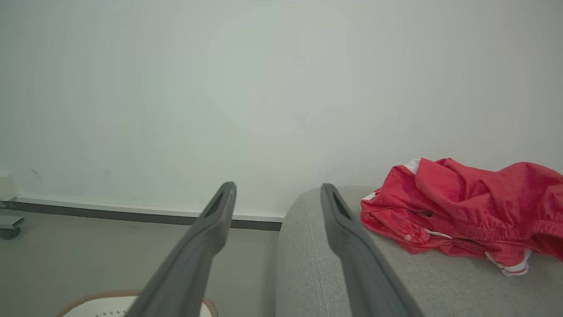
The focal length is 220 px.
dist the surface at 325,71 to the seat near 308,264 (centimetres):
51
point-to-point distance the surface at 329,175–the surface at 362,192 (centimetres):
29
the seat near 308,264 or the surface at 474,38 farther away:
surface at 474,38
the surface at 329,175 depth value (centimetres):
74
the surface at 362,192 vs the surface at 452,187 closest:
surface at 452,187
